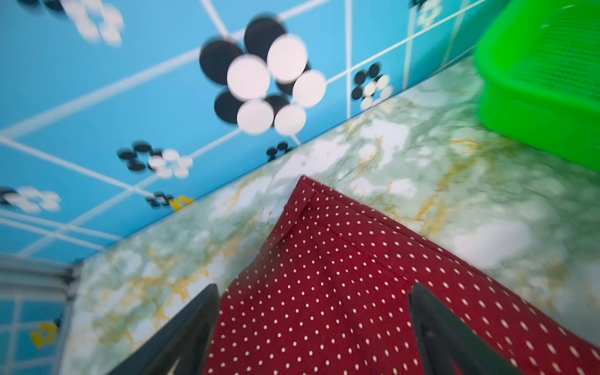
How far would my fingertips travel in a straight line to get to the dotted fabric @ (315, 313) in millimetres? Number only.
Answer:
169
